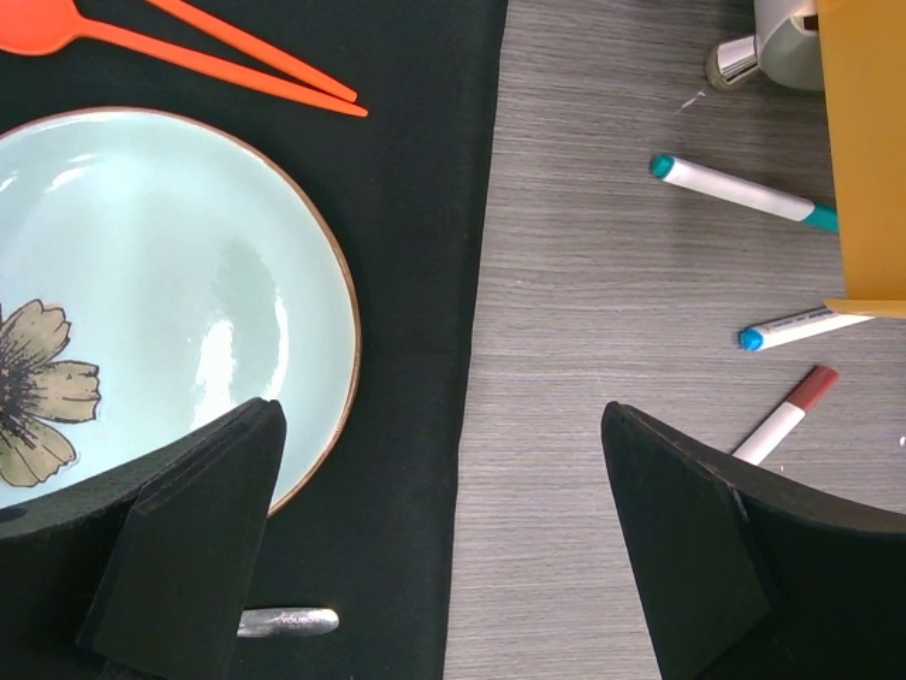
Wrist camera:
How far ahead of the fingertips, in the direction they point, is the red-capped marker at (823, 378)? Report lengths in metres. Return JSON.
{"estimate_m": 0.102}
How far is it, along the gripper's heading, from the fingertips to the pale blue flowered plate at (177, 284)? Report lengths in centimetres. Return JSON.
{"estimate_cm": 10.6}
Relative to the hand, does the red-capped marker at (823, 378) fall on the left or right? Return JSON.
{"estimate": "right"}
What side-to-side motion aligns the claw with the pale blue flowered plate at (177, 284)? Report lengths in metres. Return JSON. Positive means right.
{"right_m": -0.125}
